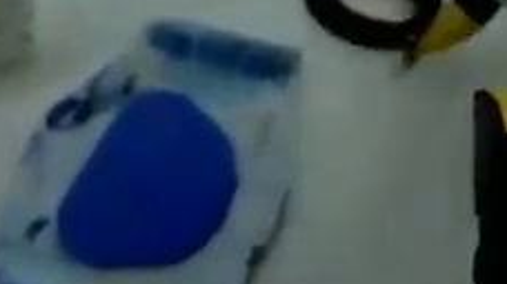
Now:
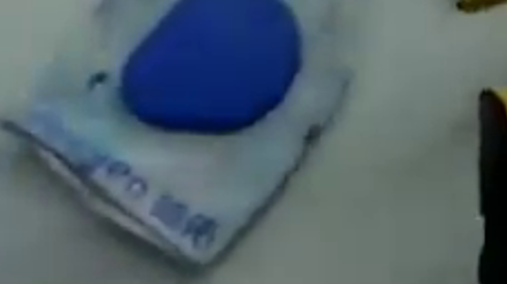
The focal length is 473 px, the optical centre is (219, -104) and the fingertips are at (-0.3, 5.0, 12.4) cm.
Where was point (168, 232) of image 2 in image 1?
out of view
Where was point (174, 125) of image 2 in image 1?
[117, 265]
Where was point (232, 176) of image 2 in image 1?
out of view
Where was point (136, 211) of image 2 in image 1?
out of view
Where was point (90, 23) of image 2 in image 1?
[21, 168]
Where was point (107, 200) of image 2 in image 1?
out of view
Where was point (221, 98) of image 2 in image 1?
[159, 233]
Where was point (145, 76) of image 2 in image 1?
[81, 220]
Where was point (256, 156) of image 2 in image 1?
out of view
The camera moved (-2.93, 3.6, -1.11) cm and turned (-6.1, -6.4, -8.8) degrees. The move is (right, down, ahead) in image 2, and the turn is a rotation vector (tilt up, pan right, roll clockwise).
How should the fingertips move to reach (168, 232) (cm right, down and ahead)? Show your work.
Same point in image 1: out of view, so can't triangulate
Estimated depth ≈ 14.0 cm
Right of the camera ≈ -1.9 cm
Down from the camera ≈ 12.3 cm
From the fingertips = (right, down, depth) - fingertips = (-1.9, 12.3, 14.0) - (-0.3, 5.0, 12.4) = (-1.6, 7.3, 1.6) cm
Is that point where the fingertips would close? no
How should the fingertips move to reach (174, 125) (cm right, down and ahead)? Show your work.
Same point in image 1: (117, 265)
Lens distortion: too large to triangulate
Estimated depth ≈ 18.8 cm
Right of the camera ≈ -2.0 cm
Down from the camera ≈ 10.0 cm
From the fingertips = (right, down, depth) - fingertips = (-2.0, 10.0, 18.8) - (-0.3, 5.0, 12.4) = (-1.7, 5.0, 6.4) cm
Is that point where the fingertips would close? no
